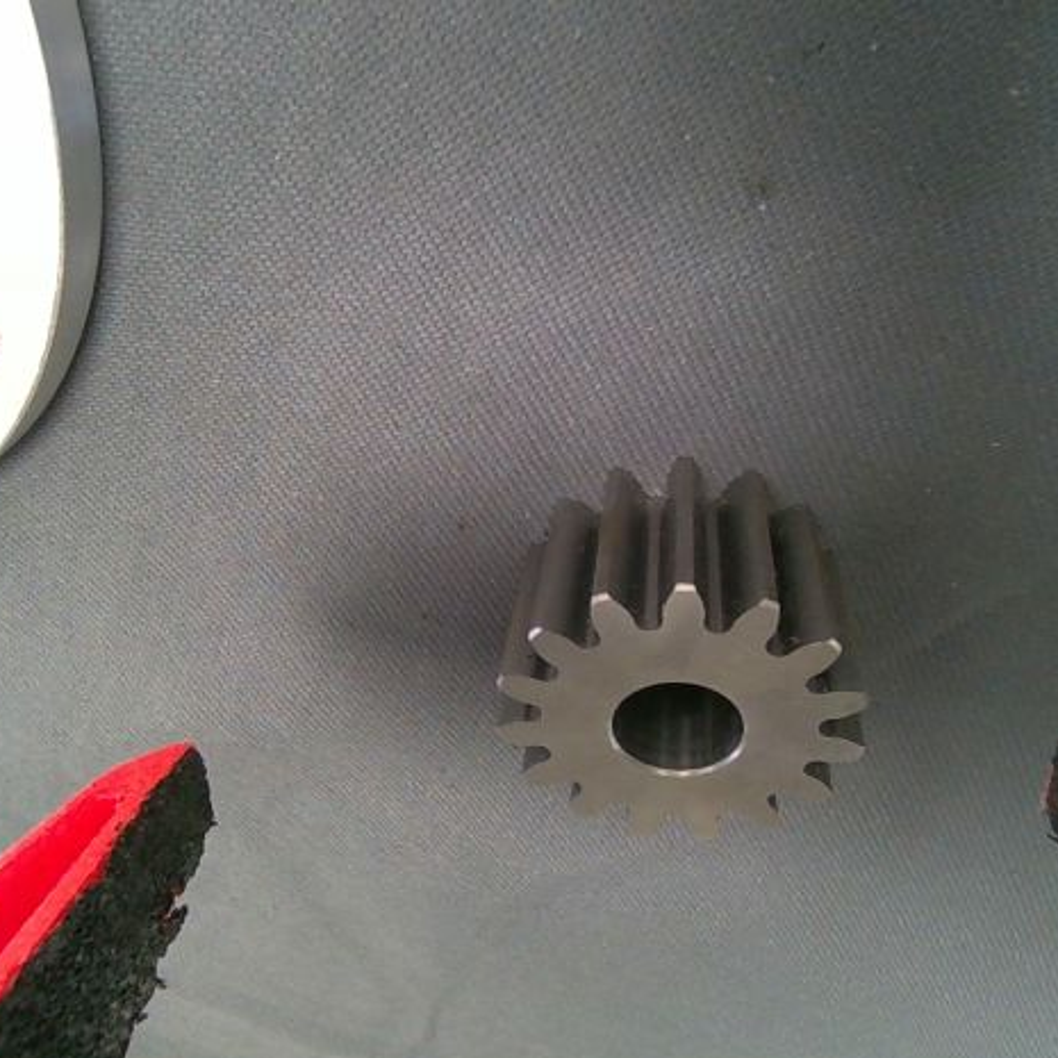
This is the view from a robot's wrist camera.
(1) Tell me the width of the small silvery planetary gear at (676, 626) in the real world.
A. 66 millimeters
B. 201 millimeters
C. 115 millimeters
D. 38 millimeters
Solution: D
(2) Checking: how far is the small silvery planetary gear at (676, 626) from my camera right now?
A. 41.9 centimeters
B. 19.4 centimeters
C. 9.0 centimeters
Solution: C
